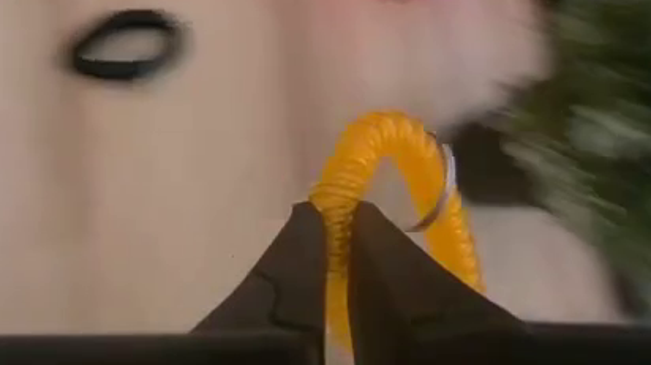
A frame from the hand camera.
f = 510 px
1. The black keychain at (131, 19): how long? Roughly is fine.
6 cm
